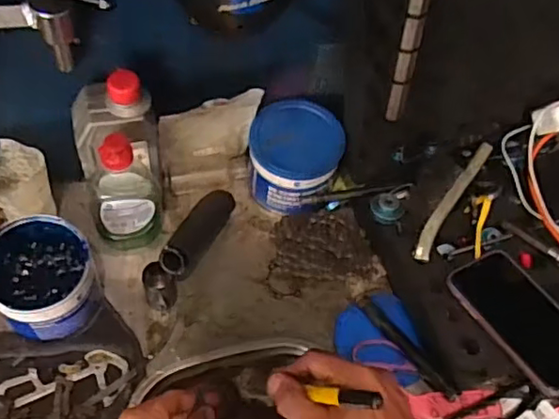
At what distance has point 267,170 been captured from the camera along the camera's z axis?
2.152ft

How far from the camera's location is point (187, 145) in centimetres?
67.8

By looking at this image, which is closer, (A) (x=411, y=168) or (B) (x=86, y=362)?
(B) (x=86, y=362)

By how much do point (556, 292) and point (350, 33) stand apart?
344 millimetres

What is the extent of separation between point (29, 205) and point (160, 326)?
0.182m

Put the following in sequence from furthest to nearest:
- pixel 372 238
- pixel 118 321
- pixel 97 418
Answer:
pixel 372 238, pixel 118 321, pixel 97 418

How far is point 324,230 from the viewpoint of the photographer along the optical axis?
0.696 m

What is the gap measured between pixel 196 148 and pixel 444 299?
0.317 metres

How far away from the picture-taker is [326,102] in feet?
2.269

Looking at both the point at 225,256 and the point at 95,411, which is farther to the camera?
the point at 225,256

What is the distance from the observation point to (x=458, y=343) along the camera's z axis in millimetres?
586

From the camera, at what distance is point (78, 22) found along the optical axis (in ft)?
1.768

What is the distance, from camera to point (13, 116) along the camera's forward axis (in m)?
0.612

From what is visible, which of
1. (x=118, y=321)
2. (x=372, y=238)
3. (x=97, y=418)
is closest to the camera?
(x=97, y=418)

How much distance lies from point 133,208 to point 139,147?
2.43 inches

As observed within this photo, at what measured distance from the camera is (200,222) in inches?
27.08

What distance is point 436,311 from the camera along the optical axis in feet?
2.000

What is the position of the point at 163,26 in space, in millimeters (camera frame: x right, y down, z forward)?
(-108, -168, 570)

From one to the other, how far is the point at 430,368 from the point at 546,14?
39.4cm

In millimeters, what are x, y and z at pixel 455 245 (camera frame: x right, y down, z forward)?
(195, 41, 673)

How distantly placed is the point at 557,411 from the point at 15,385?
542mm

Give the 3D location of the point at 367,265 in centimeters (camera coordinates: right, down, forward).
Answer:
(10.0, 6.5, 68.4)
